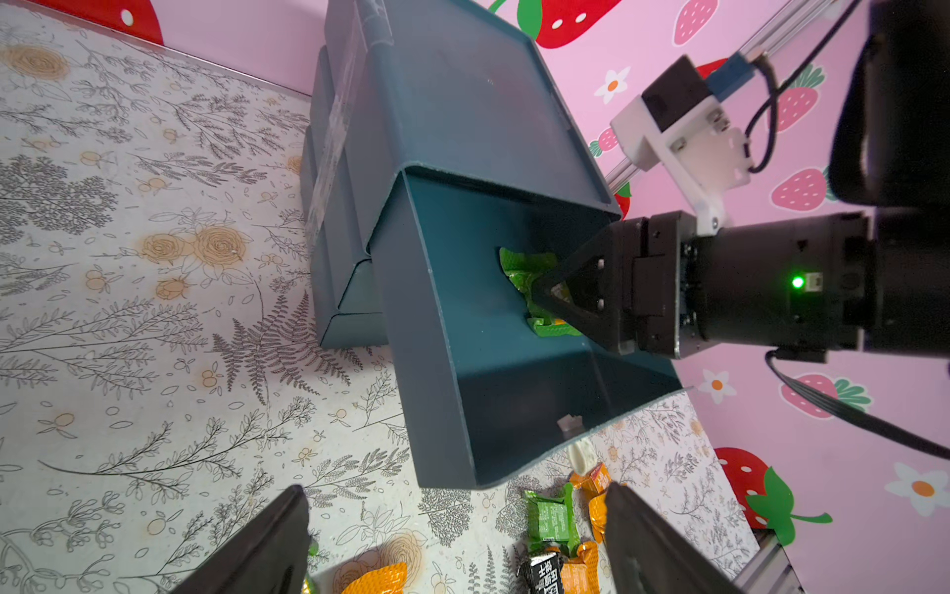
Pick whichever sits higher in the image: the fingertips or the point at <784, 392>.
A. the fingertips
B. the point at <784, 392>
B
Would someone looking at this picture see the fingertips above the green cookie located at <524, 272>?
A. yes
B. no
B
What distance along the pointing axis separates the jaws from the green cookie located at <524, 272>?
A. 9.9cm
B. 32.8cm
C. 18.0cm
C
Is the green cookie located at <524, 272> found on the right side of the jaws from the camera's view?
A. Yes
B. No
A
